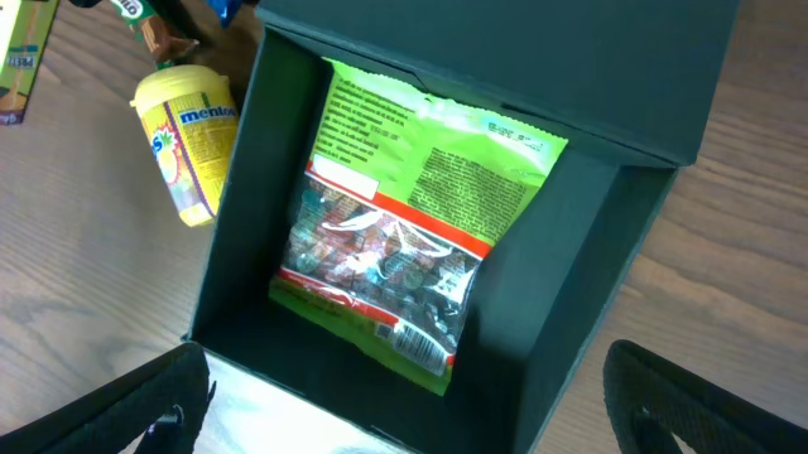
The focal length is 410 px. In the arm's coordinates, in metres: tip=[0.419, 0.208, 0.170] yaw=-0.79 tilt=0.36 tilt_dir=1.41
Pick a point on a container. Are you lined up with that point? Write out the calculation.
Container: pixel (183, 102)
Spot straight below the gripper: (456, 252)
Error right in the picture ≈ -0.158 m
Error up in the picture ≈ 0.085 m
Picture right, in the arm's axes = (cos(yaw), sin(yaw)) = (cos(-0.79), sin(-0.79)) = (0.704, -0.710)
Picture up, in the arm's axes = (-sin(yaw), cos(yaw)) = (0.710, 0.704)
Move = error right × picture right + error up × picture up = -0.158 × (0.704, -0.710) + 0.085 × (0.710, 0.704) = (-0.051, 0.172) m
Goal = tip + move = (0.419, 0.208) + (-0.051, 0.172) = (0.368, 0.380) m
Distance to move = √((-0.051)² + 0.172²) = 0.179 m
Lined up (within 0.02 m)? 0.179 ≥ 0.02, so no
